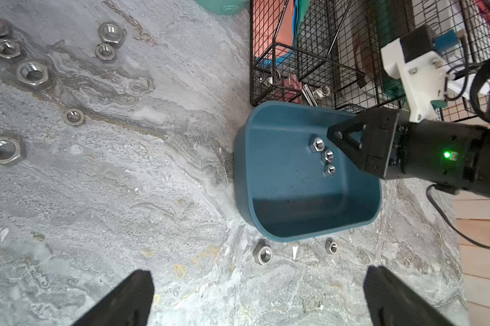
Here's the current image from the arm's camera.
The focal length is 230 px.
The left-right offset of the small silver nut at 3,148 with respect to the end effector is 23.6 cm left.
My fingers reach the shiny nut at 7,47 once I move 24.7 cm left, 7.0 cm up and 17.7 cm forward.
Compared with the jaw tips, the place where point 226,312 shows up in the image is lower.
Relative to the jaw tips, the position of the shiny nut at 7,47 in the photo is higher.
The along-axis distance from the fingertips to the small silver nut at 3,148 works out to 12.3 cm.
